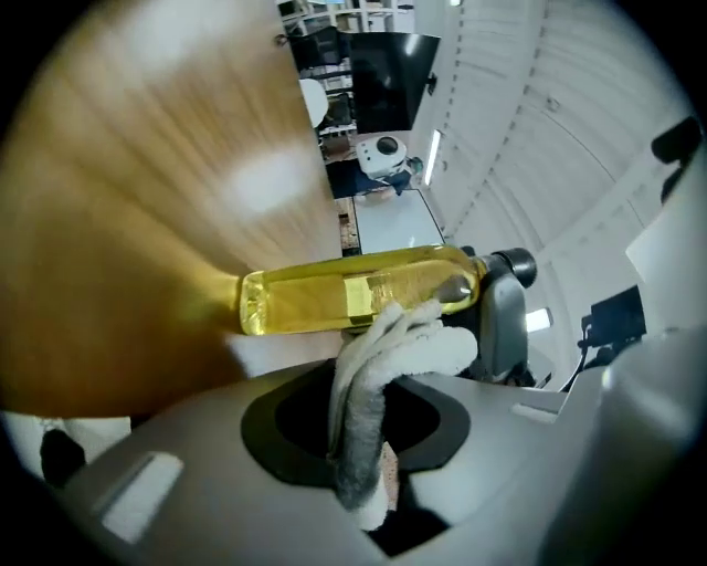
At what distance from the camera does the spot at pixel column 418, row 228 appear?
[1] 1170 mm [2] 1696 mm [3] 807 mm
2

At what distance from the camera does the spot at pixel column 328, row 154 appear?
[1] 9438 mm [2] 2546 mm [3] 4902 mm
3

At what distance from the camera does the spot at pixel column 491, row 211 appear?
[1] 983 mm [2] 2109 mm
2

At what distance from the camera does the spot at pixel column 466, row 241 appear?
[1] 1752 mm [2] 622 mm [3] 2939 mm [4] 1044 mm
3

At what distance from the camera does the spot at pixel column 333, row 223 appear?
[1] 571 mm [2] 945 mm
1

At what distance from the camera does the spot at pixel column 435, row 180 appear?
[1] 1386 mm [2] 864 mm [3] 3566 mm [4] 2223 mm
3

